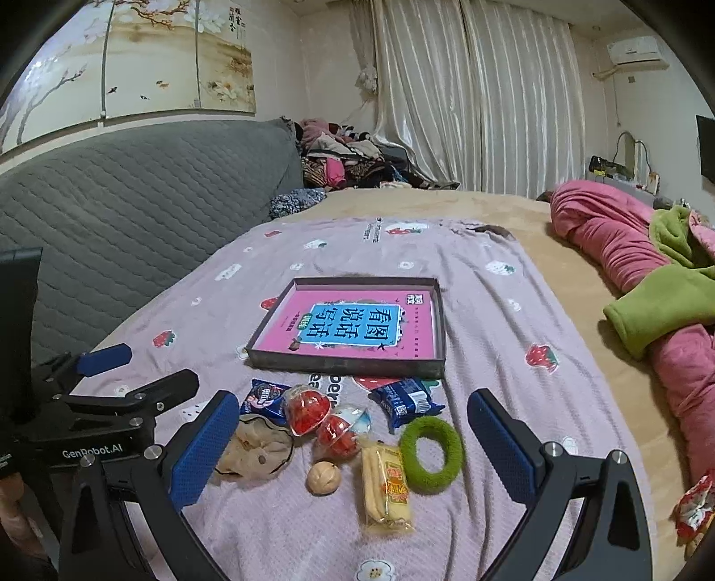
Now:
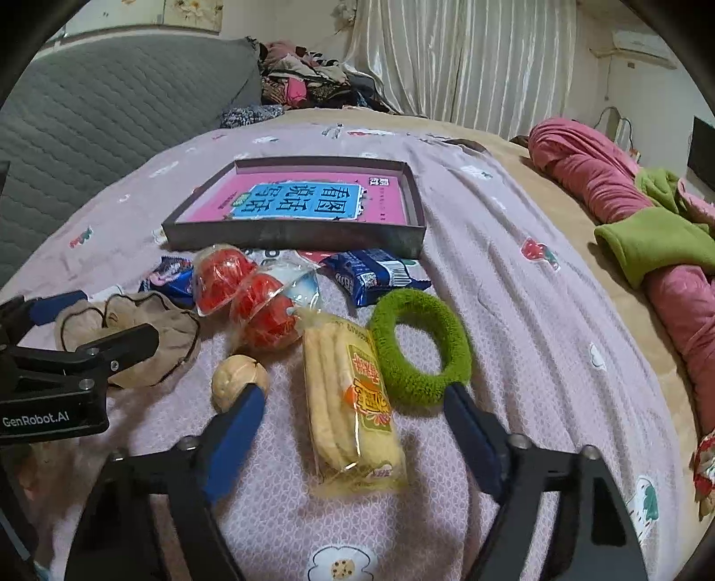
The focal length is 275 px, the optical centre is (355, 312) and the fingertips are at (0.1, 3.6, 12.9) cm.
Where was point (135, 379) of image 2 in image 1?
[252, 472]
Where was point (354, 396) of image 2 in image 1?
[386, 488]
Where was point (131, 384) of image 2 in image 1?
[248, 475]
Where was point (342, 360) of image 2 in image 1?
[381, 470]
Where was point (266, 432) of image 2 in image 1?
[339, 501]
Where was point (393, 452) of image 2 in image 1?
[406, 513]
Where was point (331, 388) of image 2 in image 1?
[376, 482]
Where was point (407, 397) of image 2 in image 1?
[418, 484]
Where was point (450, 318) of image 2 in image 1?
[452, 435]
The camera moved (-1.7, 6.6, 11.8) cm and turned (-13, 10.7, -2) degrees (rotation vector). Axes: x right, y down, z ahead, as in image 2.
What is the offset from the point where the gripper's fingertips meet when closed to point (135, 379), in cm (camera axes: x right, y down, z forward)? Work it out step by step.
In image 1: (252, 472)
Lens distortion: too large to triangulate
Depth ≈ 12.4 cm
Right of the camera ≈ -13.4 cm
Down from the camera ≈ 4.1 cm
Offset = (right, down, depth) - fingertips = (-13.4, 4.1, 12.4) - (0.1, 3.6, 12.9) = (-13.5, 0.5, -0.5) cm
Between the fingers? no
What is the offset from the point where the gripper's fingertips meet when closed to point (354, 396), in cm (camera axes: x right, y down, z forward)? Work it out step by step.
In image 1: (386, 488)
Lens distortion: too large to triangulate
Depth ≈ 11.4 cm
Right of the camera = (x - centre x) × depth / focal length = (354 - 355) × 11.4 / 275 = 0.0 cm
Down from the camera = (y - centre y) × depth / focal length = (396 - 312) × 11.4 / 275 = 3.5 cm
Offset = (right, down, depth) - fingertips = (0.0, 3.5, 11.4) - (0.1, 3.6, 12.9) = (-0.1, -0.1, -1.5) cm
Between the fingers? yes
